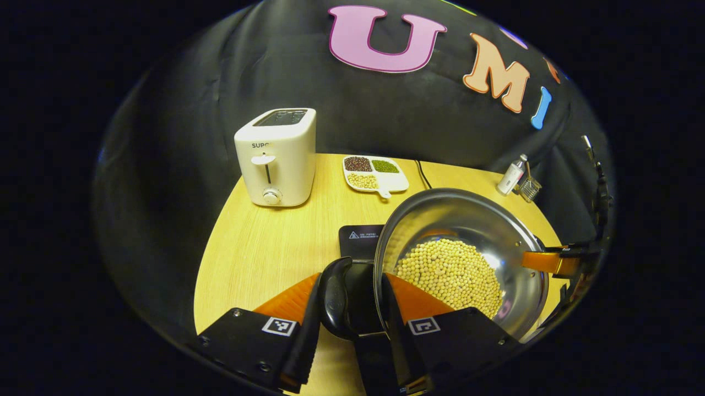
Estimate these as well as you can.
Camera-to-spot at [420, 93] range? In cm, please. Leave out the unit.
35.4
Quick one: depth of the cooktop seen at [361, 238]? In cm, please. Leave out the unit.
22.5
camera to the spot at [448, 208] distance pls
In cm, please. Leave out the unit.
20.9
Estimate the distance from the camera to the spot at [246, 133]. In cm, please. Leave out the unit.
20.7
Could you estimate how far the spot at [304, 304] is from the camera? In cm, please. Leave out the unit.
8.8
